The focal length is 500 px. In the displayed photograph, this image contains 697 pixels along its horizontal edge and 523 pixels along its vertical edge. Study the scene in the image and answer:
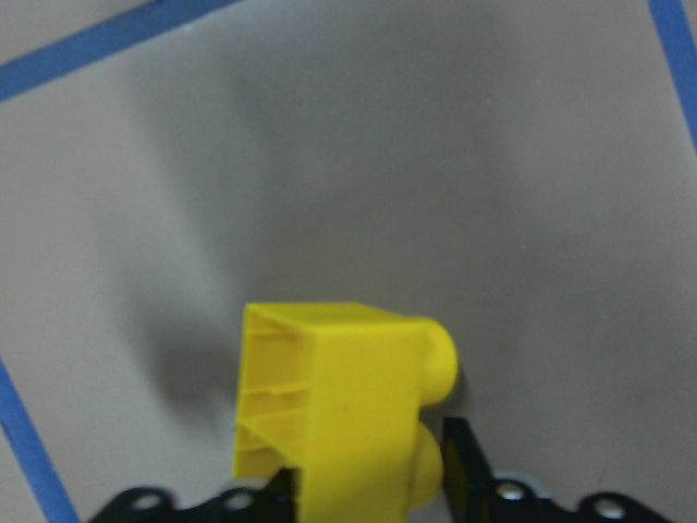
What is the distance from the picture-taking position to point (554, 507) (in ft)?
0.371

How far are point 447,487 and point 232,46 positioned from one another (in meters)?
0.147

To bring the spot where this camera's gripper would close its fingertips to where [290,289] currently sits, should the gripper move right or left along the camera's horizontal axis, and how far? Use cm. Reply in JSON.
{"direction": "left", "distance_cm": 3.2}

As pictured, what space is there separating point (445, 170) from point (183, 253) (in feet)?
0.288

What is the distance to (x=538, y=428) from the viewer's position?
0.167 meters

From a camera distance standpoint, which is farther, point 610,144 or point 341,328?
point 610,144

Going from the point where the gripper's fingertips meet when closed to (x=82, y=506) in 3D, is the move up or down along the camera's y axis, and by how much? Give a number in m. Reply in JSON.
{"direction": "down", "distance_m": 0.023}

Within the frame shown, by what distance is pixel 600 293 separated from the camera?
0.165 metres

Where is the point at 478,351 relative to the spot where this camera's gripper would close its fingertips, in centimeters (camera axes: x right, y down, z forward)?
(2.9, -2.9, 0.6)

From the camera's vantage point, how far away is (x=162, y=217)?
160 millimetres

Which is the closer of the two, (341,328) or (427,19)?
(341,328)

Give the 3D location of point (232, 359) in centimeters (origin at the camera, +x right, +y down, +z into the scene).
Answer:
(-3.9, 3.1, 16.5)

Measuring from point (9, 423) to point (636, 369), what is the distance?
206 millimetres

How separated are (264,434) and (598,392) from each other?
111 mm

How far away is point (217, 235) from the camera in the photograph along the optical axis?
0.161m

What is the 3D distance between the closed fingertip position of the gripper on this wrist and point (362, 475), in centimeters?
4.1

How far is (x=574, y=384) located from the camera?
0.166 meters

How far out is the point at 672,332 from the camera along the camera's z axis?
166 mm

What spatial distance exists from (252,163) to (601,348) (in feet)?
0.421

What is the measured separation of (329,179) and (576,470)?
126mm

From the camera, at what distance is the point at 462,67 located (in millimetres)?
157

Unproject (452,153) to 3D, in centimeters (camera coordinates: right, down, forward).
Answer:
(3.2, -3.5, 16.0)

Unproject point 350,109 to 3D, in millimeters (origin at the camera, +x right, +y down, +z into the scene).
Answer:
(0, -48, 159)

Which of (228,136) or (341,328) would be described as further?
(228,136)

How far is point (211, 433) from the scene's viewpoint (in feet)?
0.545
